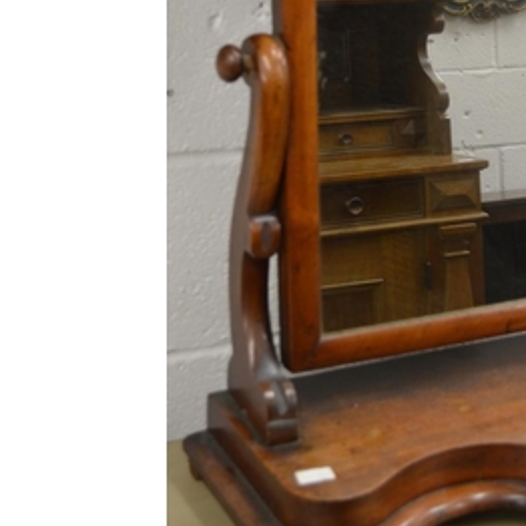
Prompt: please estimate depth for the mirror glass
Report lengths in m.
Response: 1.89 m.

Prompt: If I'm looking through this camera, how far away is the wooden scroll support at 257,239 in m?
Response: 1.75 m.

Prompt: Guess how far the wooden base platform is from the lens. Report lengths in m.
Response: 1.75 m.

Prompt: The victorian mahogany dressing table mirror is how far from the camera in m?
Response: 1.87 m.

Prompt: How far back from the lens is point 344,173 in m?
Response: 1.81 m.

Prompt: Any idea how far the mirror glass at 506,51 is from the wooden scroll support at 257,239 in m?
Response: 0.34 m.

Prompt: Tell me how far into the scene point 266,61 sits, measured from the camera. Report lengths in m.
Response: 1.72 m.

